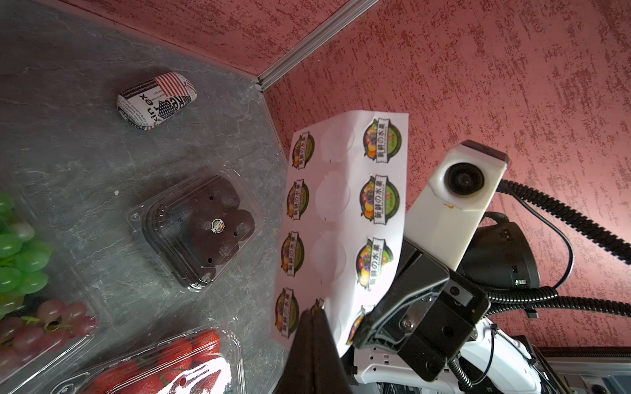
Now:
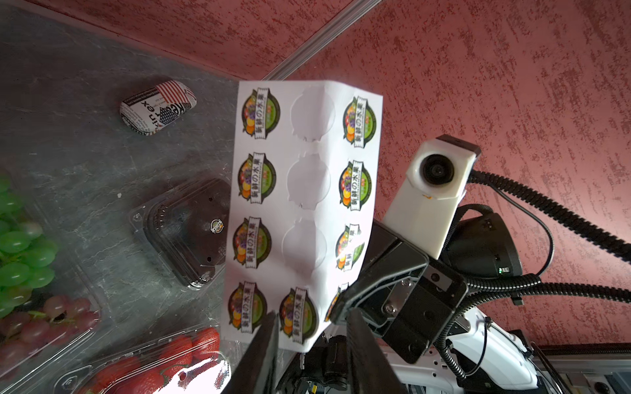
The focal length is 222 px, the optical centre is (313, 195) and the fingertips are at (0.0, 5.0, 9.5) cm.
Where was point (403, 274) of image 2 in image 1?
[426, 290]
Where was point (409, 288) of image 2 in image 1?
[429, 303]
